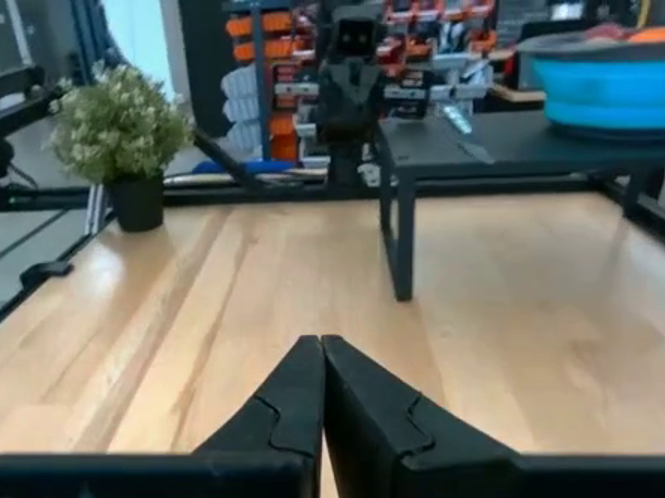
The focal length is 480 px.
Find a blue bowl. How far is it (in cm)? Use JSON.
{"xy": [622, 87], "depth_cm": 39.6}
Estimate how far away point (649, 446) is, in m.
0.295
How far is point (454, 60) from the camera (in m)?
2.115
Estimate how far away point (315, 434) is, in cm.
6.2
